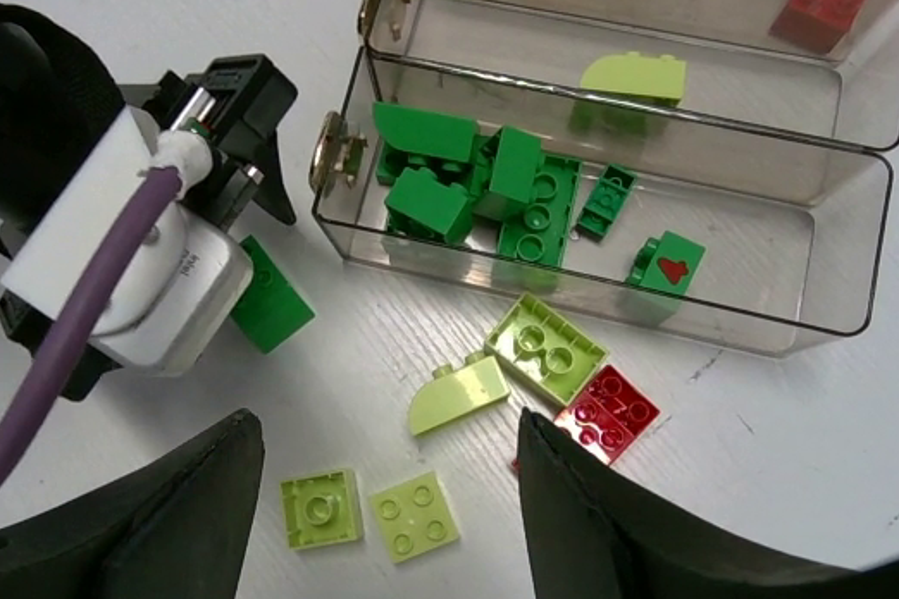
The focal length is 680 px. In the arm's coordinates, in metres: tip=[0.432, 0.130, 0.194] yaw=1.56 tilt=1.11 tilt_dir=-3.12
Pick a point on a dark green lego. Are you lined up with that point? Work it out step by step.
Dark green lego: pixel (429, 209)
Spot straight below the gripper: (425, 468)
Error right in the image ≈ 0.004 m
Error up in the image ≈ 0.105 m
Image right, in the arm's axes = (cos(yaw), sin(yaw)) = (cos(1.56), sin(1.56)) = (0.011, 1.000)
Image up, in the arm's axes = (-sin(yaw), cos(yaw)) = (-1.000, 0.011)
Move = error right × image right + error up × image up = 0.004 × (0.011, 1.000) + 0.105 × (-1.000, 0.011) = (-0.105, 0.005) m
Goal = tip + move = (0.432, 0.130) + (-0.105, 0.005) = (0.327, 0.135) m
Length of the move = √((-0.105)² + 0.005²) = 0.105 m
Lined up (within 0.02 m)? 0.105 ≥ 0.02, so no
